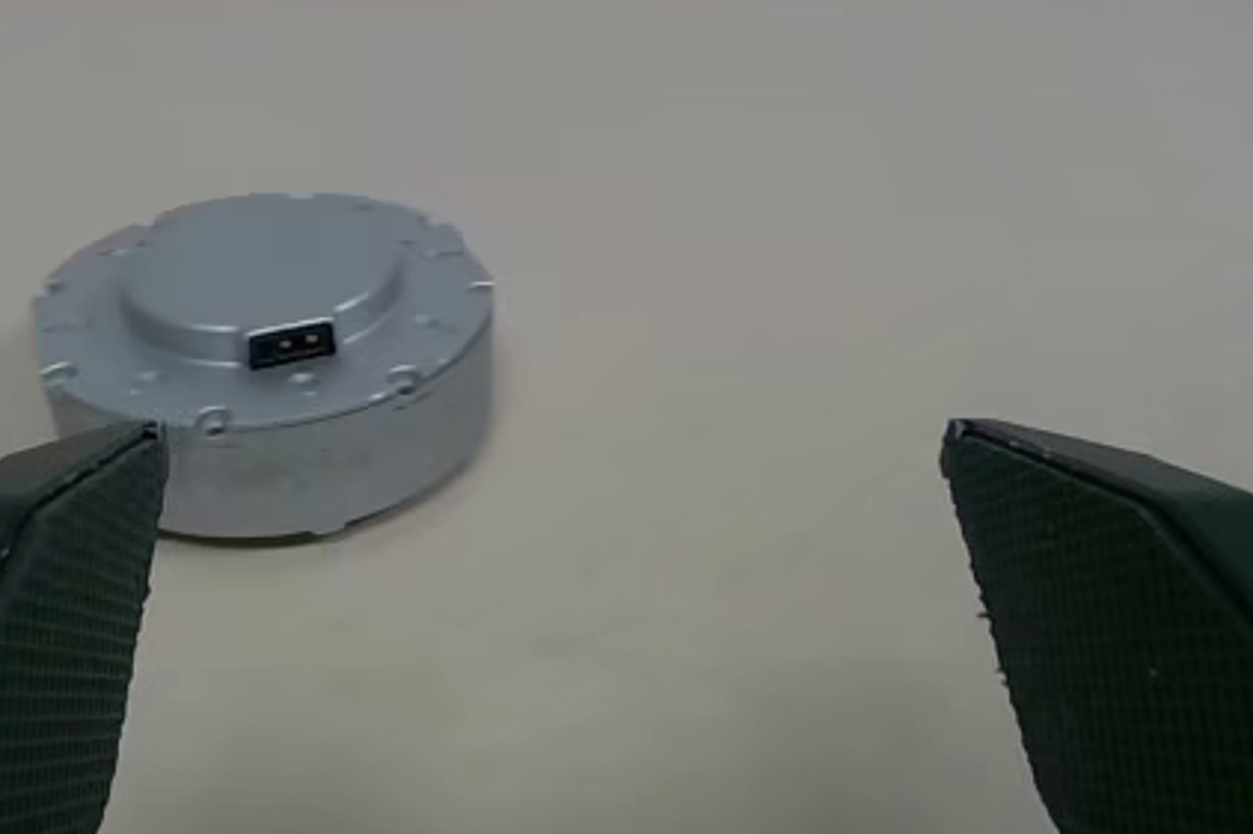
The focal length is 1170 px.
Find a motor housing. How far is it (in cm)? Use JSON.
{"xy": [259, 369], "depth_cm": 20.7}
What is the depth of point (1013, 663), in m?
0.09
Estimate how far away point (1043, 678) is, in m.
0.09
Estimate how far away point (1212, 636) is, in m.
0.07
